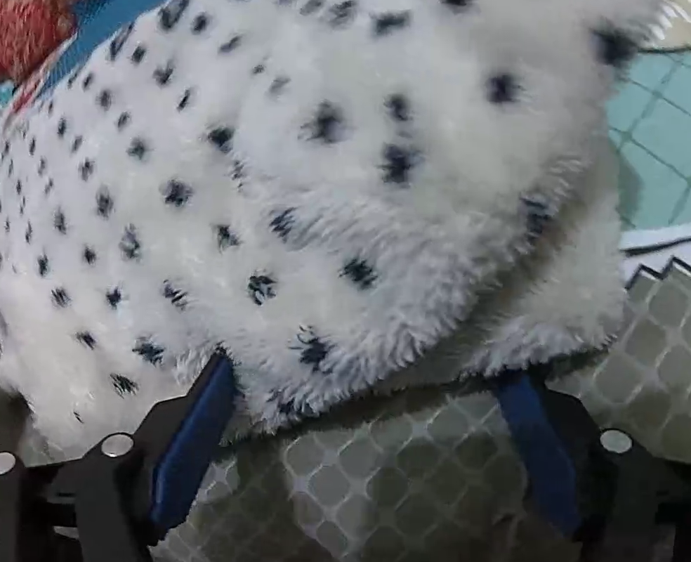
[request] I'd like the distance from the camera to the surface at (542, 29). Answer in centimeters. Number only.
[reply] 6.2
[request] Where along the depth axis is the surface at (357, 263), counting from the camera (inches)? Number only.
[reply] 3.5
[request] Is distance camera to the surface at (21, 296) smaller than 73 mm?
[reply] no
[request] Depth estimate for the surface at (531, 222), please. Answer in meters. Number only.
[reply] 0.073
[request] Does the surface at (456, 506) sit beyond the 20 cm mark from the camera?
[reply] no
